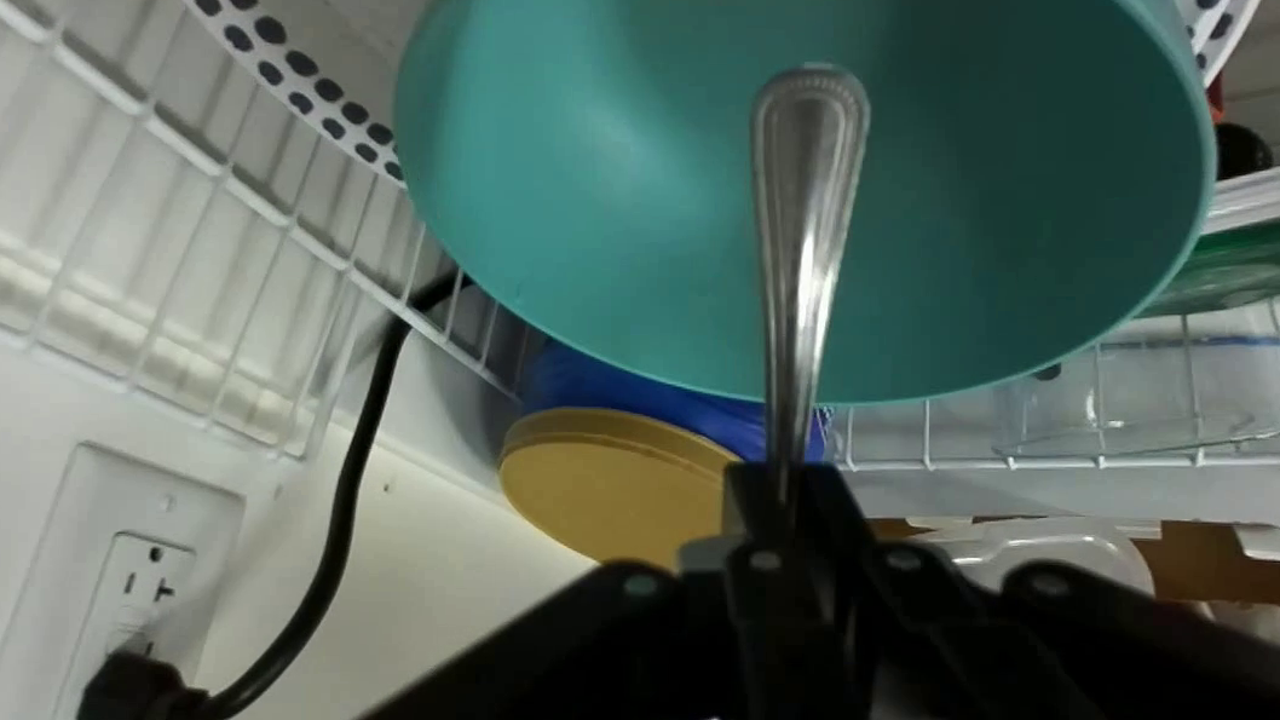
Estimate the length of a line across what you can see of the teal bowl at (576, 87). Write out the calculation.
Real span ≈ 16.3 cm
Edges: (411, 194), (1209, 194)
Span in pixels = 1209 - 411 = 798 px
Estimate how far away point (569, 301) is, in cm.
25.8
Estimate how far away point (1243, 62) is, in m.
0.342
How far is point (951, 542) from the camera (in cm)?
50.5
